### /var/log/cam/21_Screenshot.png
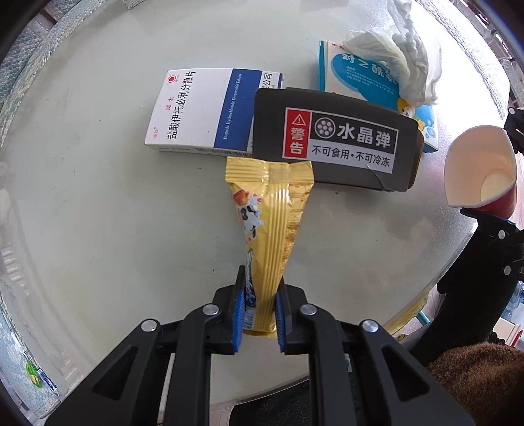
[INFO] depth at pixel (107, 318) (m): 0.148
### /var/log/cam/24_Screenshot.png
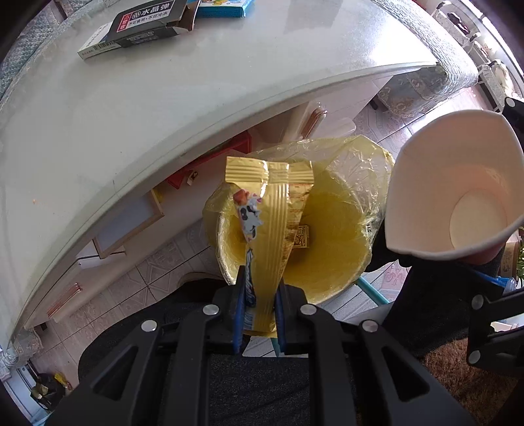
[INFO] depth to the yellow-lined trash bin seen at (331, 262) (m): 0.366
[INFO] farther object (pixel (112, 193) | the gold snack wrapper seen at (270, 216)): pixel (112, 193)
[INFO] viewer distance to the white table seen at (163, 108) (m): 0.126
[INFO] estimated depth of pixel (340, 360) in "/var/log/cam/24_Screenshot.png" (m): 0.050
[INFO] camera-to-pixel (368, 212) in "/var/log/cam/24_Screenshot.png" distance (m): 0.291
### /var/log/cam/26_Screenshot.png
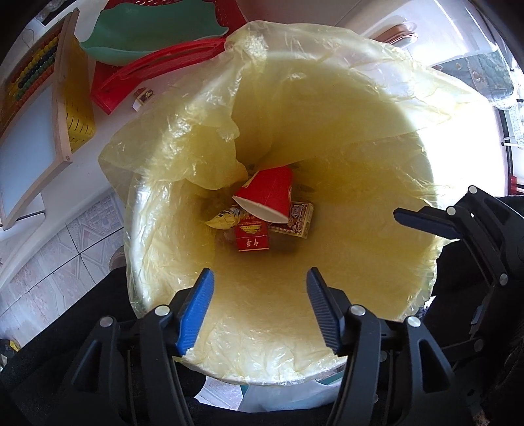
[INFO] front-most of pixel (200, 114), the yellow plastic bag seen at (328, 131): pixel (200, 114)
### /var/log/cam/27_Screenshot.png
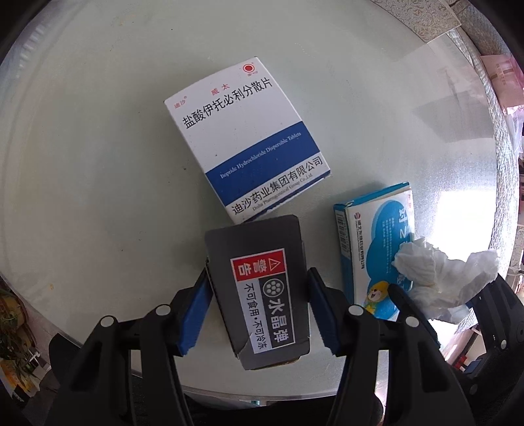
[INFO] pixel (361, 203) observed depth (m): 0.105
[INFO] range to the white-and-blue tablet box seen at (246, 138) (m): 0.089
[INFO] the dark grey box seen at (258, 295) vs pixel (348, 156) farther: pixel (348, 156)
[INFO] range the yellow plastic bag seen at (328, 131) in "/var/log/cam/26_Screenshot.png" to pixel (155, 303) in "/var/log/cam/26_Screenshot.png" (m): 0.167
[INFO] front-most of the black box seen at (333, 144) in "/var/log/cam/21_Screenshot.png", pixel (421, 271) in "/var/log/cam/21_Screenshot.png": black box seen at (333, 144) in "/var/log/cam/21_Screenshot.png"
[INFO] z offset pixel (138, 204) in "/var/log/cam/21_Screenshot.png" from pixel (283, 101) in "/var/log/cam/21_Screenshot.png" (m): 0.047
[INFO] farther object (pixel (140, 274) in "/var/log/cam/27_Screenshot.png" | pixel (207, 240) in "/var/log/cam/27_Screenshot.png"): pixel (140, 274) in "/var/log/cam/27_Screenshot.png"
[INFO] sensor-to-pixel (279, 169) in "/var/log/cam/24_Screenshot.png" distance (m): 0.090
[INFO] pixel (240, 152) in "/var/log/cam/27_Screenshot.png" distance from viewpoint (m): 0.089
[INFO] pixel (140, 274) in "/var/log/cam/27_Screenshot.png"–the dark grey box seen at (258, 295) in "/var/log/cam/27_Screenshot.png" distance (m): 0.080
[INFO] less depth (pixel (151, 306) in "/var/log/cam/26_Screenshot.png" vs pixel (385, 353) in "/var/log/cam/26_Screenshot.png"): pixel (385, 353) in "/var/log/cam/26_Screenshot.png"
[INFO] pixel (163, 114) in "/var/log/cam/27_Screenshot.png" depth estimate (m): 0.101
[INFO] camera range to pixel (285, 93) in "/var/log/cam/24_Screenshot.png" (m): 0.135
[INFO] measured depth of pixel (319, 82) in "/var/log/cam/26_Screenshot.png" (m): 0.088
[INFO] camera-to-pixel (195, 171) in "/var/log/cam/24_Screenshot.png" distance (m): 0.482
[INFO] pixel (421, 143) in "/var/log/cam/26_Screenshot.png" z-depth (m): 0.100
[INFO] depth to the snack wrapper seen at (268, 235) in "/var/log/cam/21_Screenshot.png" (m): 0.085
